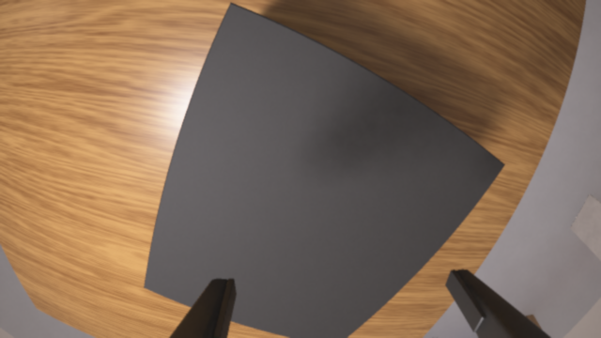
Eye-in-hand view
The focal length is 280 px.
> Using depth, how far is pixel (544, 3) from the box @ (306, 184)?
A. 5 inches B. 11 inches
B. 11 inches
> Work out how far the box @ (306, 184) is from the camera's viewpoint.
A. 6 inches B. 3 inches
A. 6 inches
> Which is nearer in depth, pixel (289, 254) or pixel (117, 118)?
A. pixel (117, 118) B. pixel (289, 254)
B. pixel (289, 254)
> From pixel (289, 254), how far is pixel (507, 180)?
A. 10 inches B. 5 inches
A. 10 inches
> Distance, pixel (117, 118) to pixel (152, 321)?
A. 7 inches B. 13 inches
B. 13 inches
